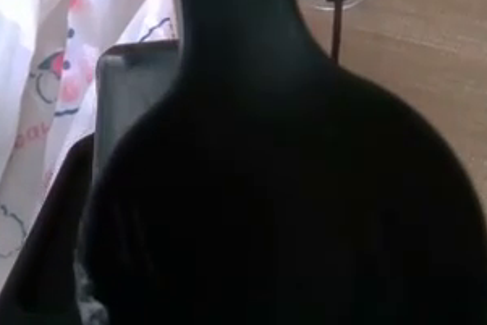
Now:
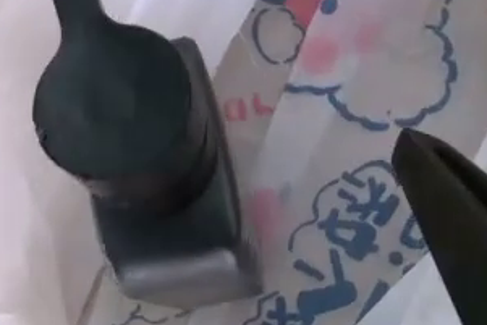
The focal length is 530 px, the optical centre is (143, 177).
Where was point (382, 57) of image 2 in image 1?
[97, 86]
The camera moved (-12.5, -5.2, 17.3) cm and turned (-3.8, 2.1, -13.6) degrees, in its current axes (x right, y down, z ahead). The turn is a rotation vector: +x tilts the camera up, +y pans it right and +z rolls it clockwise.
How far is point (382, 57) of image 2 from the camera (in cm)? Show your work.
Same point in image 1: (97, 86)
Lens distortion: small
With the camera's turn undone = (97, 86) rotated by (3.8, -2.1, 13.6) degrees = (104, 39)
Disparity in x = 104 - 382 = -278 px
Pixels from centre = 104 - 143 = -39 px
Depth = (focal length * move right - pixels from centre * move ahead) / disparity = (530 * (-12.5) - (-39) * 17.3) / (-278) = (-6625 - (-674.7)) / (-278) = -5950.3 / (-278) = 21.4 cm
